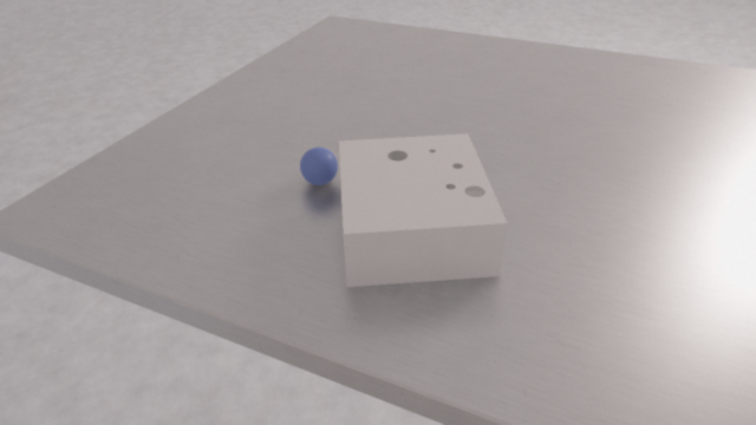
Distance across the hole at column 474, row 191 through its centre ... 19 mm
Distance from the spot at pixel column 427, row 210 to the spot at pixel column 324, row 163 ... 164 mm
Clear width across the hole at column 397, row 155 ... 21 mm
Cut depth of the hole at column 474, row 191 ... 5 mm
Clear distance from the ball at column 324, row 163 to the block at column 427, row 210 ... 7 mm
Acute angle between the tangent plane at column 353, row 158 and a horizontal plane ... 0°
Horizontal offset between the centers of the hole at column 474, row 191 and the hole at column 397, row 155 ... 96 mm
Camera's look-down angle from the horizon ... 36°
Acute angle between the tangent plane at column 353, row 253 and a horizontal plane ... 90°
